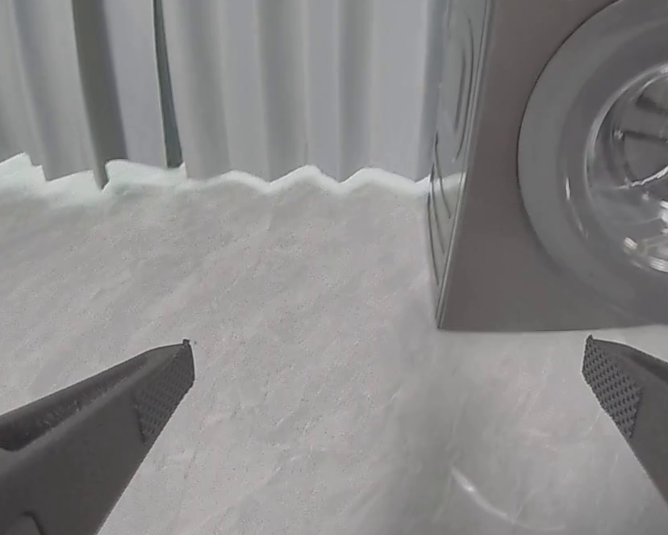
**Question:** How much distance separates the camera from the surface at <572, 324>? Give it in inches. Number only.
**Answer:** 31.1

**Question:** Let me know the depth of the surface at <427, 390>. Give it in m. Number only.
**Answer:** 0.754

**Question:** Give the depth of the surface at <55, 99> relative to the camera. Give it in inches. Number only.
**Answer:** 37.0

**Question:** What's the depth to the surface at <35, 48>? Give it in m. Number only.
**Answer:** 0.836

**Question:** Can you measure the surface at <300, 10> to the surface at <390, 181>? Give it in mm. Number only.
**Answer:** 563

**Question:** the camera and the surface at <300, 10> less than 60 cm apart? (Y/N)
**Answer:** N.

